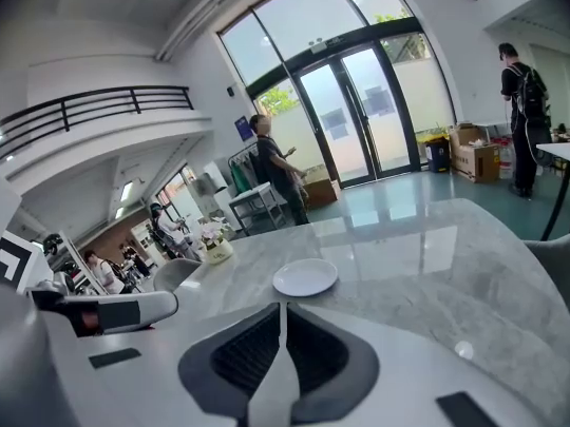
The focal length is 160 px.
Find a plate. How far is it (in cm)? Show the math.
Pixel: (312, 275)
Opposite edges: (273, 283), (337, 272)
Apparent size = √((337 − 273)² + (283 − 272)²) = 65 px
Actual size ≈ 17.0 cm
Distance = focal length × actual size ÷ apparent size = 160 × 17.0 ÷ 65 = 41.8 cm
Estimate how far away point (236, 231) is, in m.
3.703
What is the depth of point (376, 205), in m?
2.057
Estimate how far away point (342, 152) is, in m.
2.776
